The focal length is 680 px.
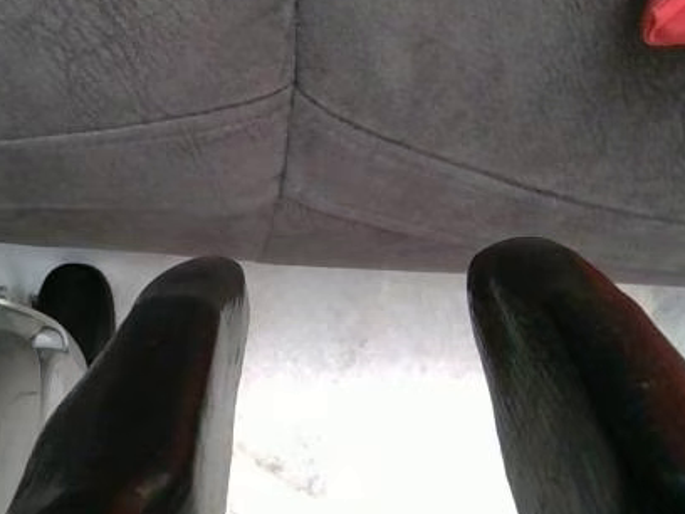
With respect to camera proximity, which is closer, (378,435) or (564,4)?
(564,4)

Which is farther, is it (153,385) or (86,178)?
(86,178)

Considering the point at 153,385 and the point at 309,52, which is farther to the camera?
the point at 309,52

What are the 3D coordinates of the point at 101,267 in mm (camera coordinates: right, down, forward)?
(-222, 9, 605)

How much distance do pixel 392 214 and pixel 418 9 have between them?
9.6cm

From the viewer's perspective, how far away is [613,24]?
9.77 inches

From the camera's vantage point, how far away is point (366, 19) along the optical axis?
9.44 inches

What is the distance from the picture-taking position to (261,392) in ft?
2.10

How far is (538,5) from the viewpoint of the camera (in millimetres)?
242

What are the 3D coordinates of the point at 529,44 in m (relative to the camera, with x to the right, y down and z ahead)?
(0.065, -0.074, 0.248)

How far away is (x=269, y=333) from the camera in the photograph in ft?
2.10

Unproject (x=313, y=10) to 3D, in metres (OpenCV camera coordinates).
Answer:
(-0.011, -0.085, 0.238)

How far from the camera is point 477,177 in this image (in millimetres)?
288

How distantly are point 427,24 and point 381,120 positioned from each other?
3.7 cm

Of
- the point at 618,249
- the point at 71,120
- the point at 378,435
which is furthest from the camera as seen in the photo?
the point at 378,435

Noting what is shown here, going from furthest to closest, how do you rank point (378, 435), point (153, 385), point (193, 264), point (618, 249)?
point (378, 435) > point (618, 249) > point (193, 264) > point (153, 385)

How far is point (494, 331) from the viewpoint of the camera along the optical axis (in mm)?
89

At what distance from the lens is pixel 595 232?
12.93 inches

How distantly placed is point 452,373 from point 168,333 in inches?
25.06

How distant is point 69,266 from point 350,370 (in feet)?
0.93

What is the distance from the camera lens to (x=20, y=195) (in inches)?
10.76

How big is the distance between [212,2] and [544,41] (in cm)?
11.6

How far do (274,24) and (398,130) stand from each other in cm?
6.1
